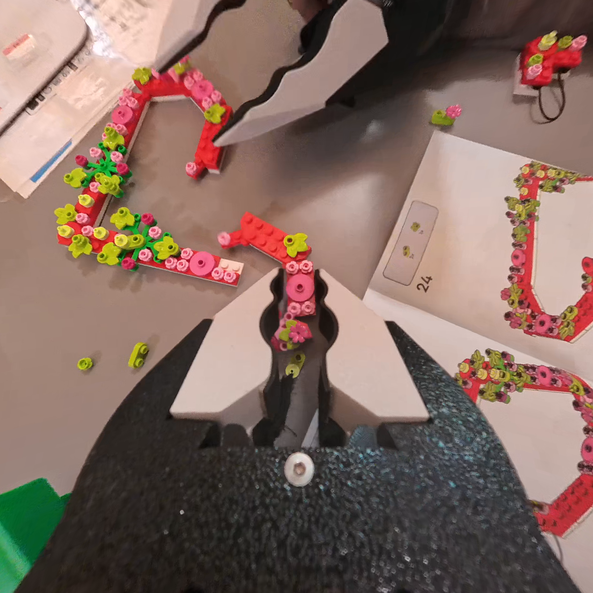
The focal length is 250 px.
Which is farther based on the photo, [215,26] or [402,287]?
[215,26]

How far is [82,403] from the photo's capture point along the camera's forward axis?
156mm

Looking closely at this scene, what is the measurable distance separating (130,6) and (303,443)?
14.84 inches

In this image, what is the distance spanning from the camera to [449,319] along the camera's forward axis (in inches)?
5.77

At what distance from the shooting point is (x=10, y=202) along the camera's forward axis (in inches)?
7.46

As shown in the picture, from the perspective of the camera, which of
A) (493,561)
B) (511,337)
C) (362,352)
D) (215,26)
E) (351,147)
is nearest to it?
(493,561)

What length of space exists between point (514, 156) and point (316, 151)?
132mm

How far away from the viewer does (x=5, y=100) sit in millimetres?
203

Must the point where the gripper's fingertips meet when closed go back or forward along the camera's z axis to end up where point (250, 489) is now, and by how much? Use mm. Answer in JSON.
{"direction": "back", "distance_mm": 105}

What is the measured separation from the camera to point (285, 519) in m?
0.043

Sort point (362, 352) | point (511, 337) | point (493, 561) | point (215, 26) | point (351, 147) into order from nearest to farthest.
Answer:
point (493, 561)
point (362, 352)
point (511, 337)
point (351, 147)
point (215, 26)

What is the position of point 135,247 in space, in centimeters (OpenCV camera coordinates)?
(-10.3, -3.1, 15.9)

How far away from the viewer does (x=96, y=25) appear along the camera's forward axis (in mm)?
217

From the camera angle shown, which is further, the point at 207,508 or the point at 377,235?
the point at 377,235

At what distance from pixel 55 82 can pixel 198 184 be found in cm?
16.5

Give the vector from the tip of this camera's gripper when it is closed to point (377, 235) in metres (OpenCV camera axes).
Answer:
(0.053, -0.025, 0.011)

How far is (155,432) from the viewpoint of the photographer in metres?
0.059

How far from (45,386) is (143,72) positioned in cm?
23.1

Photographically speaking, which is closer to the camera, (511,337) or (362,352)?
(362,352)

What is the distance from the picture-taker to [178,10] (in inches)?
4.02

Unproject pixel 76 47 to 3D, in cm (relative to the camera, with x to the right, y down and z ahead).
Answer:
(-18.5, -21.1, 21.0)

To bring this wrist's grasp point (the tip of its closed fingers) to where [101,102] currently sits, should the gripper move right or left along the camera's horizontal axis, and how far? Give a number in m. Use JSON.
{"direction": "left", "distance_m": 0.158}

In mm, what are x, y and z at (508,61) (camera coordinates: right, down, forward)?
(153, -169, 180)

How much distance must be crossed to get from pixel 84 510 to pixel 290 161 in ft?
0.635

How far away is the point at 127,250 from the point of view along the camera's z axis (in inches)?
6.35

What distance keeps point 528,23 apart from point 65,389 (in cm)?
39.8

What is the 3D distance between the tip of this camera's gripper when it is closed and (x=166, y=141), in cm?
14.8
